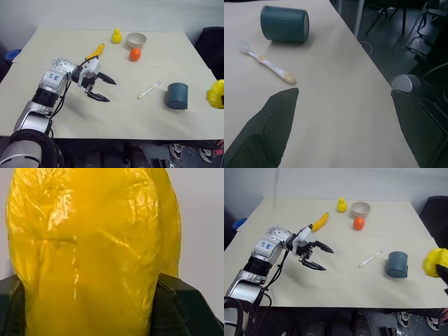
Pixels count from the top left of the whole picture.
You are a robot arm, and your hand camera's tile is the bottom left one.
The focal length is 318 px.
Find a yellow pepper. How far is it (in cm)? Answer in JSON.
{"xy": [93, 241], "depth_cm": 8.2}
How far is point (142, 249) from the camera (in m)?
0.078
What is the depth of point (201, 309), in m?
0.069
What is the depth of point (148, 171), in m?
0.086
